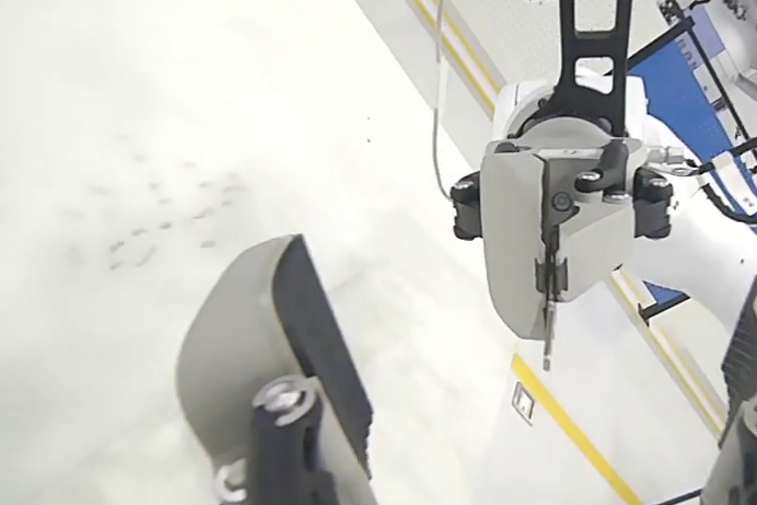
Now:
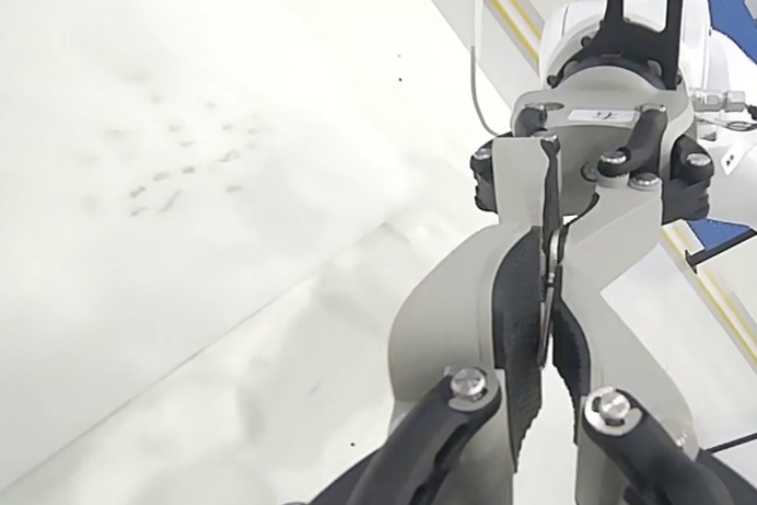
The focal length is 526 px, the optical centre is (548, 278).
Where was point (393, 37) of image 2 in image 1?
[363, 101]
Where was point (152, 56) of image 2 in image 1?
[137, 117]
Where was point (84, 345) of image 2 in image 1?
[60, 391]
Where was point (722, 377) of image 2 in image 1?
[675, 429]
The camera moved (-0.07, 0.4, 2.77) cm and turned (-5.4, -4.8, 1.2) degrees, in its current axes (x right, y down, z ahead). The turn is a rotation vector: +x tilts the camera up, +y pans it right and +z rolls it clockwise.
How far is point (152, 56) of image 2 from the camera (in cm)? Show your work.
In image 1: (137, 117)
Lens distortion: too large to triangulate
Depth ≈ 27.0 cm
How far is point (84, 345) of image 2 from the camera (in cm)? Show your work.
In image 1: (60, 391)
Lens distortion: too large to triangulate
Depth ≈ 19.6 cm
